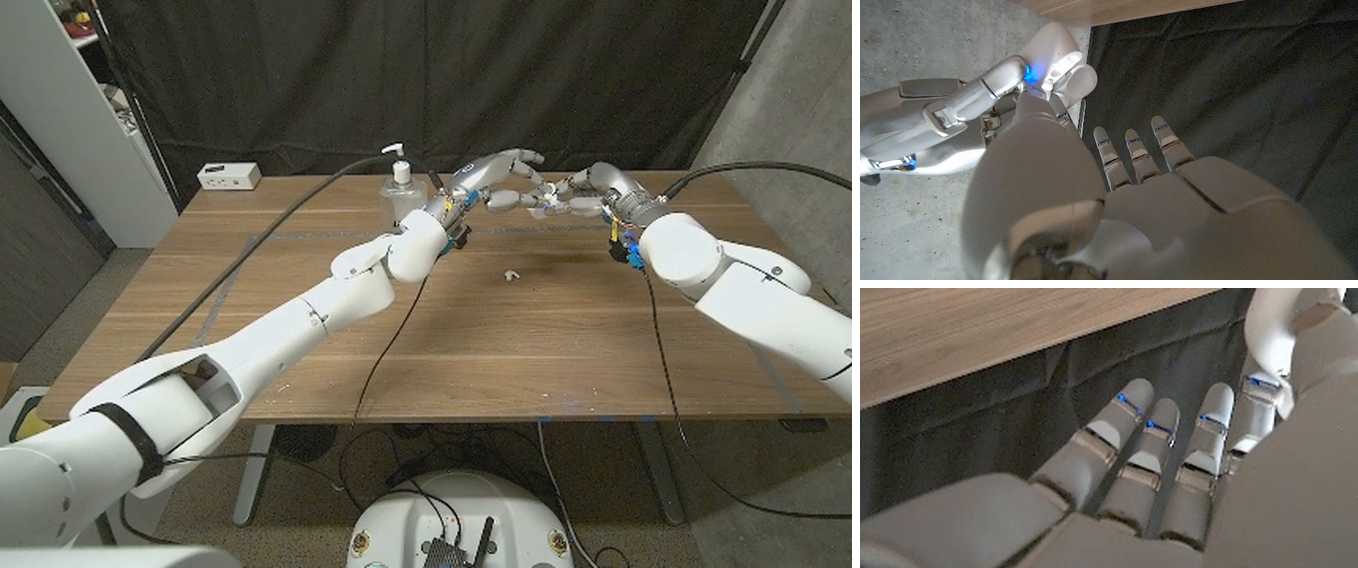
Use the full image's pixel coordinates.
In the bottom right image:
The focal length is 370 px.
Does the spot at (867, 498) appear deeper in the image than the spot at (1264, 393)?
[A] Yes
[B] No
[A]
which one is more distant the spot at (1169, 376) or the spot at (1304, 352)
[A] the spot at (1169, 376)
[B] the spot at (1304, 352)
[A]
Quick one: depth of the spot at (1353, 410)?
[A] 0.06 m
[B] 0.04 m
[A]
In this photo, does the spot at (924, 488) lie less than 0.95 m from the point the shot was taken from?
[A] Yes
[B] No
[A]
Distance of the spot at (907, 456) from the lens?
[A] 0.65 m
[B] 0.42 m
[A]
